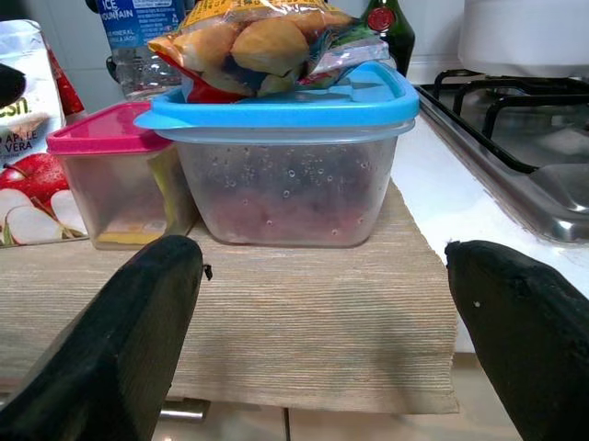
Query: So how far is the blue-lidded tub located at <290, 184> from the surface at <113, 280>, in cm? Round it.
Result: Somewhere around 11 cm.
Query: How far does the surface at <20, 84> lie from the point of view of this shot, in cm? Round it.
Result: I'd say 20 cm.
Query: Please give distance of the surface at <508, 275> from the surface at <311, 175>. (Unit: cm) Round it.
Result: Roughly 11 cm.
